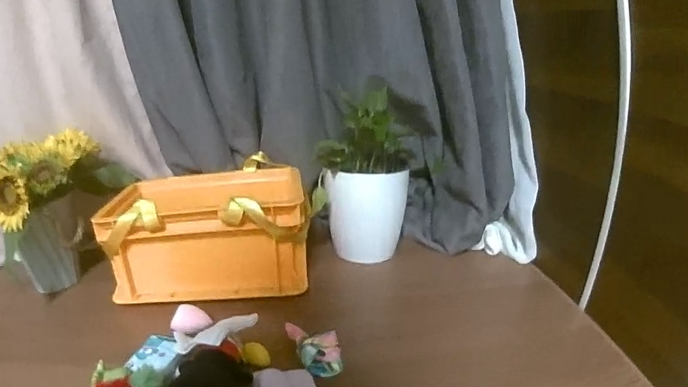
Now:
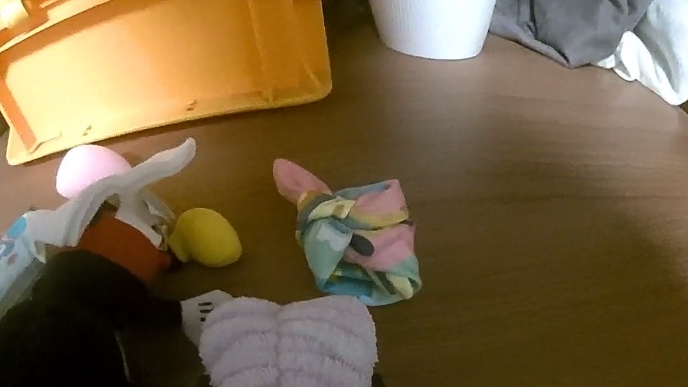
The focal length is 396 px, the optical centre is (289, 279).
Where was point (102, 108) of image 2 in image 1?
[184, 284]
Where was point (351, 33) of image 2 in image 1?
[319, 246]
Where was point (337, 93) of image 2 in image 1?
[310, 288]
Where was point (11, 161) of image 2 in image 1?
[117, 300]
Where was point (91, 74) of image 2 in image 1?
[183, 264]
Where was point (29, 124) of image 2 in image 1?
[134, 282]
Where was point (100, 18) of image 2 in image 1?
[193, 237]
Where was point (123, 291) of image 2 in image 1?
[234, 366]
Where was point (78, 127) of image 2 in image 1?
[167, 291]
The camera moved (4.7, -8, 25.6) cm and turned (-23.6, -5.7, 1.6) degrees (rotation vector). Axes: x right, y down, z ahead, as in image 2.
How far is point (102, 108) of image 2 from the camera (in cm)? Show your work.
Same point in image 1: (184, 284)
Lens distortion: too large to triangulate
Depth by eye ≈ 26.1 cm
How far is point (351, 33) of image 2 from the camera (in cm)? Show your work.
Same point in image 1: (319, 246)
Lens distortion: too large to triangulate
Depth by eye ≈ 35.6 cm
